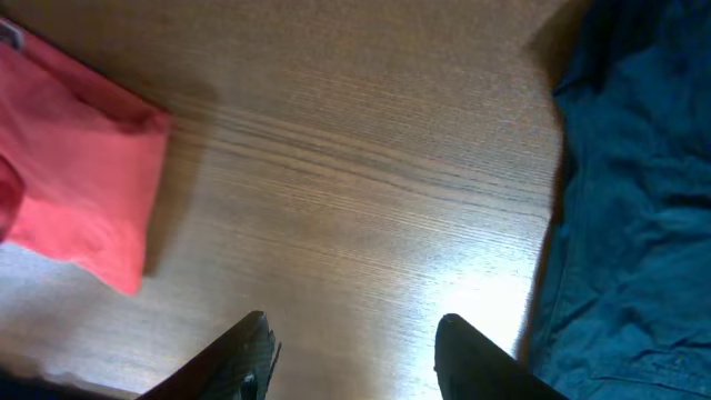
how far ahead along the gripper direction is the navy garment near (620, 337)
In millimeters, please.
140 mm
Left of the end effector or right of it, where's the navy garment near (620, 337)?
right
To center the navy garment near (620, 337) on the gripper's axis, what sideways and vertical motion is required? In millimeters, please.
right by 210 mm / down by 145 mm
